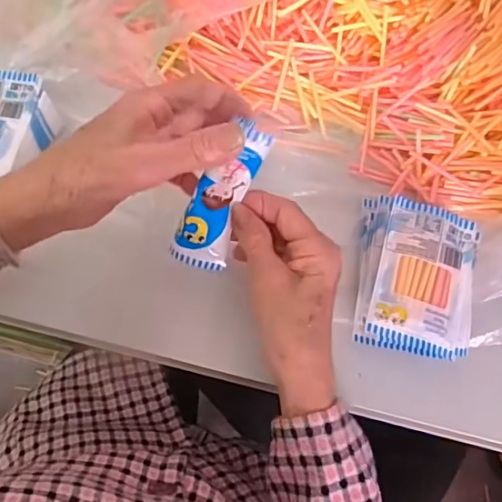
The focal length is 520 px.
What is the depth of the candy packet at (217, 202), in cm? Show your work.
Edges: (249, 121), (193, 266)
Physical size ≈ 10.0 cm
Size in pixels = √((249 - 193)² + (266 - 121)²) = 155 px
Distance = focal length · physical size / size in pixels = 520 · 10.0 / 155 = 33.5 cm
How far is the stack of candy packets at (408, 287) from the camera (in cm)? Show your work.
Edges: (417, 201), (418, 355)
Physical size ≈ 11.2 cm
Size in pixels = √((418 - 417)² + (355 - 201)²) = 154 px
Distance = focal length · physical size / size in pixels = 520 · 11.2 / 154 = 37.8 cm
